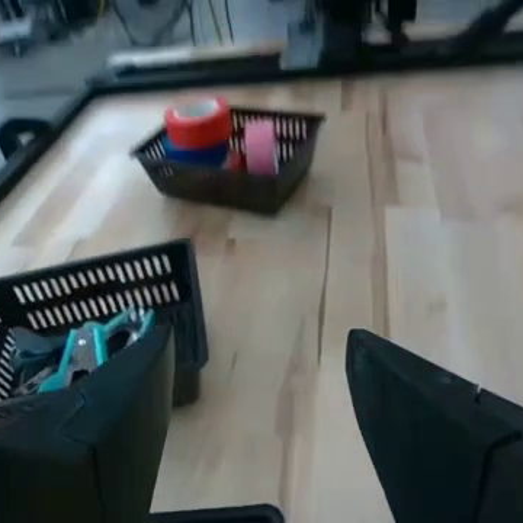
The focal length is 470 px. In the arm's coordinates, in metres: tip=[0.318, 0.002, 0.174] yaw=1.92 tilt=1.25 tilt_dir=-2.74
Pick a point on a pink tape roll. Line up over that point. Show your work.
Pink tape roll: pixel (260, 130)
Going straight down, the gripper lands: below the picture
Offset right in the picture ≈ 0.014 m
Offset up in the picture ≈ 0.324 m
Picture right, in the arm's axes = (cos(yaw), sin(yaw)) = (cos(1.92), sin(1.92)) = (-0.342, 0.940)
Picture up, in the arm's axes = (-sin(yaw), cos(yaw)) = (-0.940, -0.342)
Move = offset right × picture right + offset up × picture up = 0.014 × (-0.342, 0.940) + 0.324 × (-0.940, -0.342) = (-0.309, -0.098) m
Goal = tip + move = (0.318, 0.002) + (-0.309, -0.098) = (0.009, -0.096) m
Distance to move = √((-0.309)² + (-0.098)²) = 0.324 m
Already lined up (within 0.02 m)? 0.324 ≥ 0.02, so no
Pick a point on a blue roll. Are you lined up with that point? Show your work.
Blue roll: pixel (211, 154)
Going straight down, the gripper lands: below the picture
Offset right in the picture ≈ -0.034 m
Offset up in the picture ≈ 0.337 m
Picture right, in the arm's axes = (cos(yaw), sin(yaw)) = (cos(1.92), sin(1.92)) = (-0.342, 0.940)
Picture up, in the arm's axes = (-sin(yaw), cos(yaw)) = (-0.940, -0.342)
Move = offset right × picture right + offset up × picture up = -0.034 × (-0.342, 0.940) + 0.337 × (-0.940, -0.342) = (-0.305, -0.147) m
Goal = tip + move = (0.318, 0.002) + (-0.305, -0.147) = (0.013, -0.145) m
Distance to move = √((-0.305)² + (-0.147)²) = 0.339 m
Lined up (within 0.02 m)? 0.339 ≥ 0.02, so no
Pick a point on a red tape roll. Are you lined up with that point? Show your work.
Red tape roll: pixel (199, 124)
Going straight down, the gripper lands: below the picture
Offset right in the picture ≈ -0.041 m
Offset up in the picture ≈ 0.347 m
Picture right, in the arm's axes = (cos(yaw), sin(yaw)) = (cos(1.92), sin(1.92)) = (-0.342, 0.940)
Picture up, in the arm's axes = (-sin(yaw), cos(yaw)) = (-0.940, -0.342)
Move = offset right × picture right + offset up × picture up = -0.041 × (-0.342, 0.940) + 0.347 × (-0.940, -0.342) = (-0.312, -0.157) m
Goal = tip + move = (0.318, 0.002) + (-0.312, -0.157) = (0.006, -0.155) m
Distance to move = √((-0.312)² + (-0.157)²) = 0.349 m
Lined up (within 0.02 m)? 0.349 ≥ 0.02, so no
